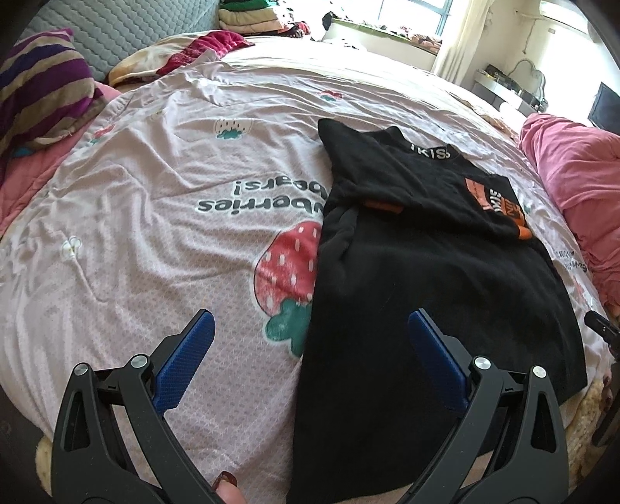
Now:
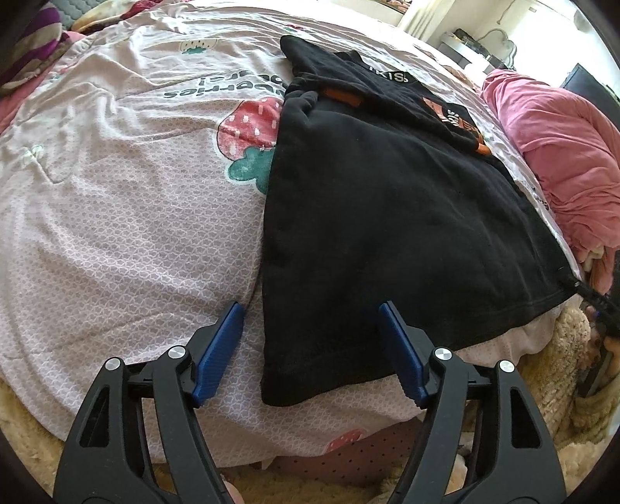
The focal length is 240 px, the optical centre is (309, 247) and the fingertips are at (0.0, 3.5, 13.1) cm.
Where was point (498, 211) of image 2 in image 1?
[531, 319]
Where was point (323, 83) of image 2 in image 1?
[362, 196]
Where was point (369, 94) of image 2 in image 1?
[409, 204]
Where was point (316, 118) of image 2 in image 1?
[353, 270]
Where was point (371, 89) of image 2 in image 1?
[412, 191]
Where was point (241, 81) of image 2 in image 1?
[277, 195]
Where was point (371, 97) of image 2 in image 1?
[412, 206]
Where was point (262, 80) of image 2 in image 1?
[299, 189]
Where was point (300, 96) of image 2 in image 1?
[338, 225]
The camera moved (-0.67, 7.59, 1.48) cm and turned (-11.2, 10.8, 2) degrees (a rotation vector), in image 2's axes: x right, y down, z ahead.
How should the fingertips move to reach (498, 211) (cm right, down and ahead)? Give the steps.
Same point in image 1: (531, 319)
Lens distortion: too large to triangulate
Estimated depth ≈ 21.8 cm
Right of the camera ≈ 22.6 cm
Down from the camera ≈ -4.3 cm
Offset = (right, down, depth) − fingertips = (22.6, -4.3, 21.8) − (0.0, 3.5, 13.1) = (22.6, -7.8, 8.7) cm
Between the fingers? no
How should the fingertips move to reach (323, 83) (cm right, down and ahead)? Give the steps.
Same point in image 1: (362, 196)
Lens distortion: too large to triangulate
Estimated depth ≈ 20.9 cm
Right of the camera ≈ 1.5 cm
Down from the camera ≈ -17.3 cm
Offset = (right, down, depth) − fingertips = (1.5, -17.3, 20.9) − (0.0, 3.5, 13.1) = (1.5, -20.8, 7.8) cm
Between the fingers? no
